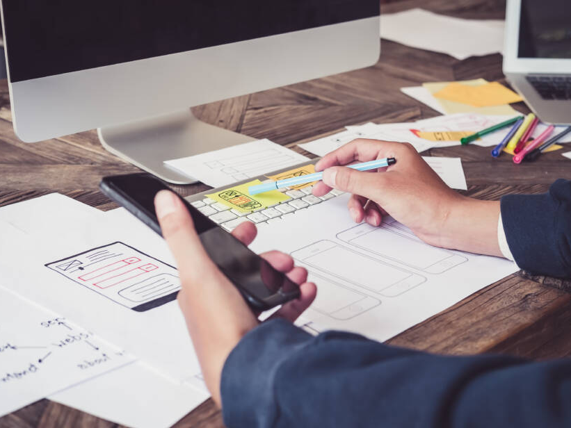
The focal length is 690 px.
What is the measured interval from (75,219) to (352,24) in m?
0.57

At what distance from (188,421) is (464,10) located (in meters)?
1.64

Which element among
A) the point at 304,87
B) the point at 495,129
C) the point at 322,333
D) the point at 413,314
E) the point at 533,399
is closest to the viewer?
the point at 533,399

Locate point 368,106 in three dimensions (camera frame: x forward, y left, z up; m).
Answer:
(1.22, -0.15, 0.19)

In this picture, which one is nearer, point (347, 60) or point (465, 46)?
point (347, 60)

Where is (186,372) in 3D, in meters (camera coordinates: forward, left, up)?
(0.54, 0.08, -0.12)

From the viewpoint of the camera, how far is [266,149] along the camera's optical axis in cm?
101

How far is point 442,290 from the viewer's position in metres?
0.65

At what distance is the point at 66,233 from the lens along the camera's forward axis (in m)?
0.76

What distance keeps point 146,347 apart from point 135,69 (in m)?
0.43

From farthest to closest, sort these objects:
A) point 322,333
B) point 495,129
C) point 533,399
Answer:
point 495,129, point 322,333, point 533,399

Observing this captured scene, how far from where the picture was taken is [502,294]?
66cm

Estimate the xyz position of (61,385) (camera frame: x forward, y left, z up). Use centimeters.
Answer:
(52, 17, -13)

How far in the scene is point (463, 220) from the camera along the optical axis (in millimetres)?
743

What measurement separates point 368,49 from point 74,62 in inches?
20.9

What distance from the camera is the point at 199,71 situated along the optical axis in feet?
3.10

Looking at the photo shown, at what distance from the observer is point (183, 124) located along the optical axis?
3.52 feet

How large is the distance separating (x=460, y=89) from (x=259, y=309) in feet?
2.96

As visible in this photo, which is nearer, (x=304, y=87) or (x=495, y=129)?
(x=495, y=129)

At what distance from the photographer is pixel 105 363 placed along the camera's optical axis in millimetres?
545

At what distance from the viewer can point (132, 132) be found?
1.02 meters

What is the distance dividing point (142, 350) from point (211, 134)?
55 cm

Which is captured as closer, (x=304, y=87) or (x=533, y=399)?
(x=533, y=399)
